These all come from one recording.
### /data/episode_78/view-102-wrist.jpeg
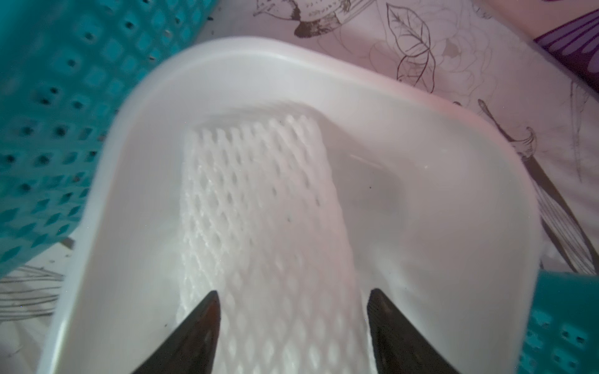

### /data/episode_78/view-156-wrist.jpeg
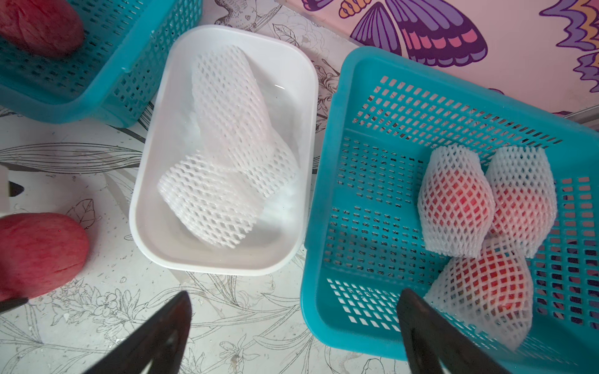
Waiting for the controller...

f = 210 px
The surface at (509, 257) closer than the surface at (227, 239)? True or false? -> false
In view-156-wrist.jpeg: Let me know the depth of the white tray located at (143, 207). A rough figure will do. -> around 8 inches
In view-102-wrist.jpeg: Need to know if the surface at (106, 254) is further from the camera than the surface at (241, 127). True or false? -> false
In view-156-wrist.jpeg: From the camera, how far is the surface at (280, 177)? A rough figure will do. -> around 10 inches
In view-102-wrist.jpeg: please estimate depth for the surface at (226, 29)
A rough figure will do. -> around 5 inches
